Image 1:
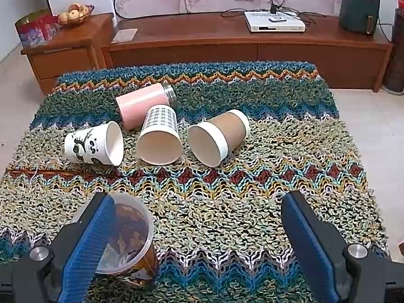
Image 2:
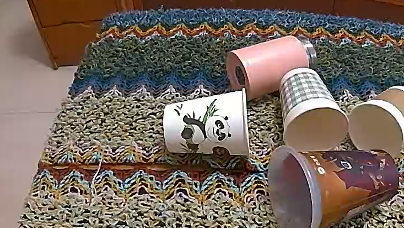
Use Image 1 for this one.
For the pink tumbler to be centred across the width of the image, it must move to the right.
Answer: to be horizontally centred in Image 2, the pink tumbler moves left.
